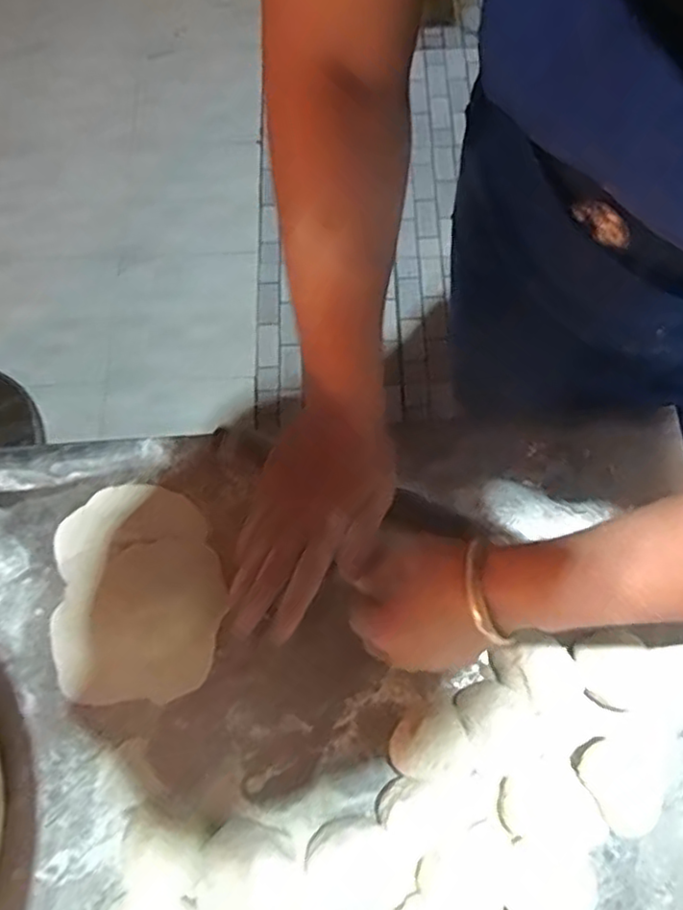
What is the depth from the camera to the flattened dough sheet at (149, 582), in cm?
44.9
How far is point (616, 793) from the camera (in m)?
0.401
